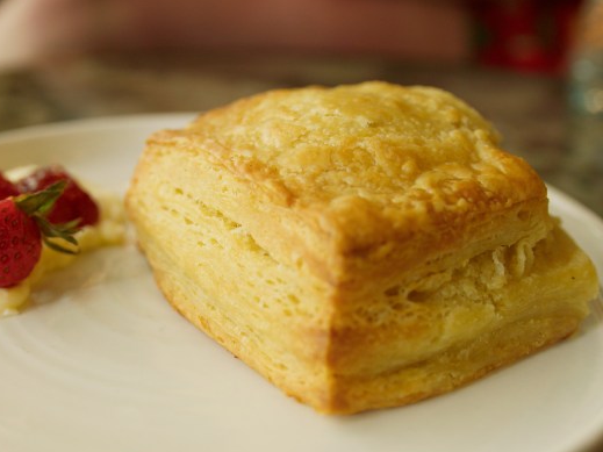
Euclidean the green strawberry stem near [41, 214]–the biscuit near [356, 242]:
78 mm
the biscuit near [356, 242] width across:
65 mm
closer to viewer the green strawberry stem near [41, 214] vs the biscuit near [356, 242]:
the biscuit
the biscuit near [356, 242] size along longest axis:
93 mm
